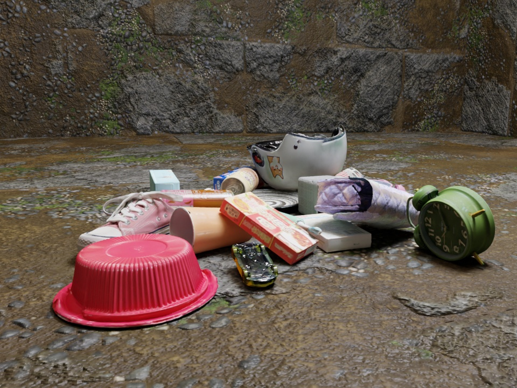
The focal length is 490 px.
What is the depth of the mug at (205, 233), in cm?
81.1
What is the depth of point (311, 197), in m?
0.98
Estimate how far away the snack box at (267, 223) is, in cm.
79.5
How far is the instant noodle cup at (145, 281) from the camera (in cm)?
62.2
